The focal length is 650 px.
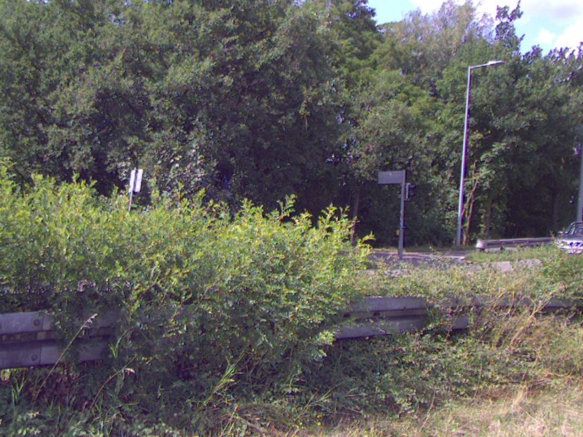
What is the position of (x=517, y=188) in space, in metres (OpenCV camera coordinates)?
(14.11, -1.85, 45.75)

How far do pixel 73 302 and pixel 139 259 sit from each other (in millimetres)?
478

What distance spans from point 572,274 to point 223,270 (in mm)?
4672

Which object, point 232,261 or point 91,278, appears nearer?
point 91,278

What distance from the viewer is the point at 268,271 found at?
4.58 meters

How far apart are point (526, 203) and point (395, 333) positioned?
165 feet

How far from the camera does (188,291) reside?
12.7 feet

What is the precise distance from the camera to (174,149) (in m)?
19.3

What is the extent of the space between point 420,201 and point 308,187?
5899 millimetres

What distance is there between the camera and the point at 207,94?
19.8 metres

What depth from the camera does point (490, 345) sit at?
5.82 m

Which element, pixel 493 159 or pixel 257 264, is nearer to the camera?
pixel 257 264

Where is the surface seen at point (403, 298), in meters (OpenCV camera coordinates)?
(0.89, 0.64, 5.66)

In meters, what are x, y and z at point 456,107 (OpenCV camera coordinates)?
(8.94, -5.94, 39.20)

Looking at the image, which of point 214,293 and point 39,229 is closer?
point 39,229

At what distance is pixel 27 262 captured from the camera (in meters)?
3.58

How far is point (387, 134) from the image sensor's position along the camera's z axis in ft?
101

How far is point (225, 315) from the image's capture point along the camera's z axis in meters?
4.13

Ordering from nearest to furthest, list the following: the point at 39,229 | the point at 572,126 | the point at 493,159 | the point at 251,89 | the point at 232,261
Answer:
the point at 39,229 < the point at 232,261 < the point at 251,89 < the point at 493,159 < the point at 572,126

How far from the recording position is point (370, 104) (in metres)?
30.5

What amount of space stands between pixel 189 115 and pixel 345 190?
9.70 m

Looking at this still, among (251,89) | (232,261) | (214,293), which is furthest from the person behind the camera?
(251,89)

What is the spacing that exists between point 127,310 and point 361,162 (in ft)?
87.0
